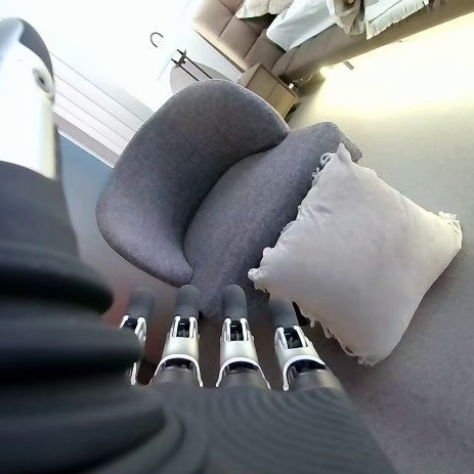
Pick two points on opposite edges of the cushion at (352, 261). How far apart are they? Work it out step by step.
Real size ≈ 33.2 cm
Endpoints: (316, 318), (397, 193)
Size in pixels = √((397 − 316)² + (318 − 193)²) = 149 px
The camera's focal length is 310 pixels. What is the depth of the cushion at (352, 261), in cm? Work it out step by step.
Distance from the camera = focal length × real size ÷ size in pixels = 310 × 33.2 ÷ 149 = 69.1 cm
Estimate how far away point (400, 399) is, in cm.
64.8
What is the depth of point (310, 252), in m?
0.691
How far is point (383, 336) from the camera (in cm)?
69.9
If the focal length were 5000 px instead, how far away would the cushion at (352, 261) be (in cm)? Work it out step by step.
Distance from the camera = focal length × real size ÷ size in pixels = 5000 × 33.2 ÷ 149 = 1114.1 cm
